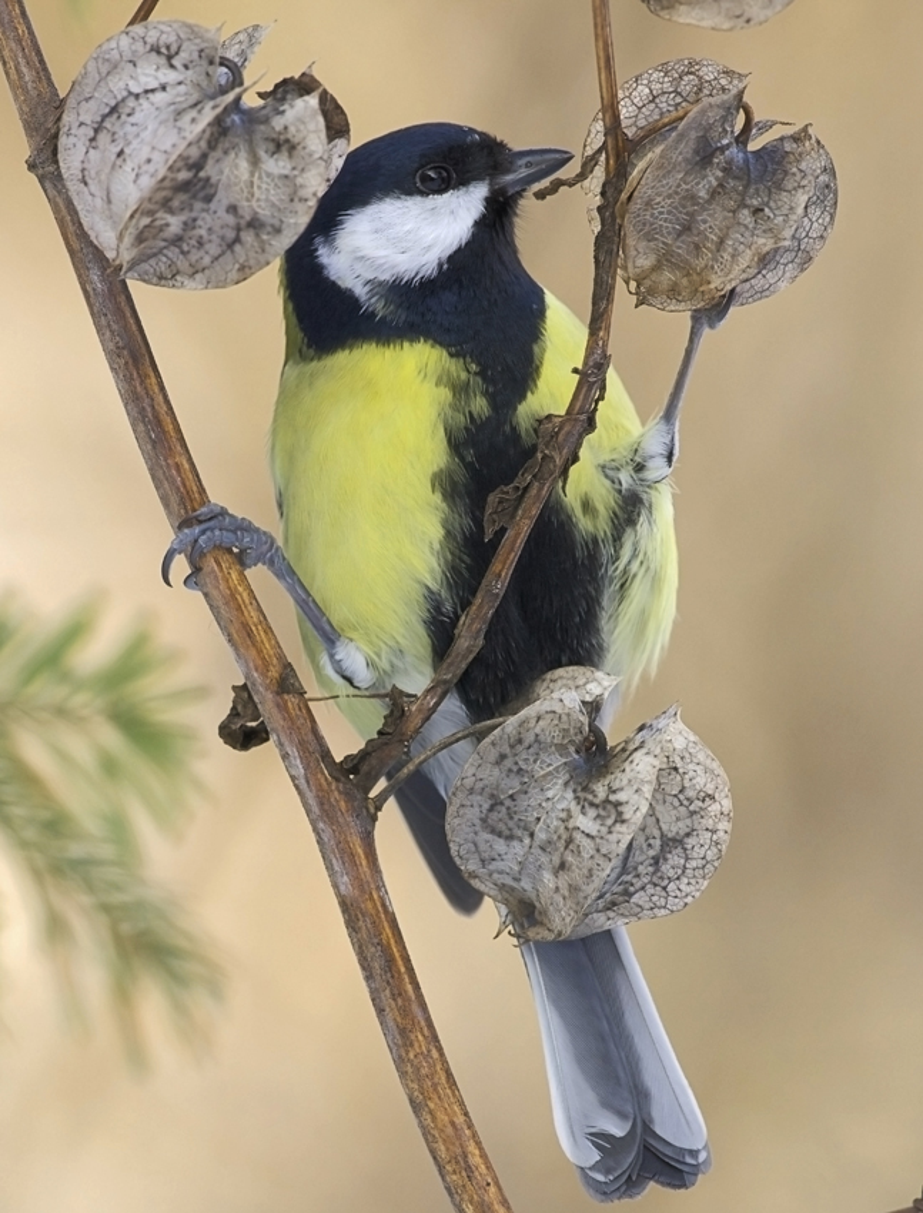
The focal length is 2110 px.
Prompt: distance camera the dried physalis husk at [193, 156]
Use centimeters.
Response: About 25.2 centimetres

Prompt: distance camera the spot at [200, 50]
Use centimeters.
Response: About 25.2 centimetres

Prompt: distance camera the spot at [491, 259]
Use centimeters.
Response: About 37.6 centimetres

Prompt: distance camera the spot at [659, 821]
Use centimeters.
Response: About 27.8 centimetres

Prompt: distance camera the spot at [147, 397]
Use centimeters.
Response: About 28.2 centimetres

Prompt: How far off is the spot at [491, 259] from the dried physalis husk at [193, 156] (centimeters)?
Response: About 13.0 centimetres

